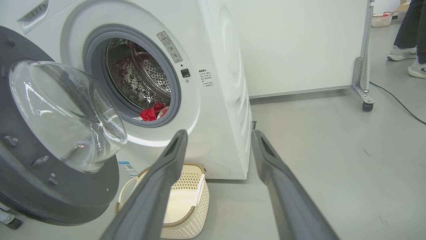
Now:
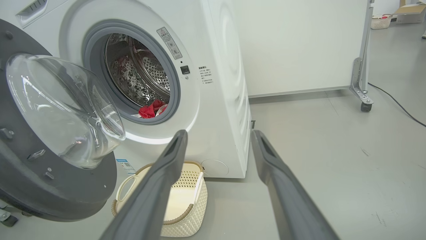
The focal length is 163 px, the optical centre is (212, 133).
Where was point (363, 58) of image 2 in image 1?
[364, 57]
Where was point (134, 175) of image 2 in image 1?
[137, 177]
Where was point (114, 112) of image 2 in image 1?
[116, 116]
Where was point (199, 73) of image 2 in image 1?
[200, 76]
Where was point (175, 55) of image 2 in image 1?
[176, 59]
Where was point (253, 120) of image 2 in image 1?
[254, 121]
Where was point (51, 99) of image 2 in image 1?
[53, 105]
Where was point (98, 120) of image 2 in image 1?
[99, 124]
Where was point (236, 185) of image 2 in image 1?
[238, 186]
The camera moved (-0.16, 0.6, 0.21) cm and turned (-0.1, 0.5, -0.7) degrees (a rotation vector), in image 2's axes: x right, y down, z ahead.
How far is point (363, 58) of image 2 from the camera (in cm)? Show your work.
In image 1: (364, 57)
Lens distortion: too large to triangulate
Depth: about 77.2 cm
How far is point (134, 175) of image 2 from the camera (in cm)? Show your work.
In image 1: (137, 177)
Lens distortion: small
With the camera's turn undone = (137, 177) rotated by (0.1, -0.5, 0.7) degrees = (135, 176)
Parallax in x = 135 - 134 = 1 px, too small to triangulate
Depth: about 62.2 cm
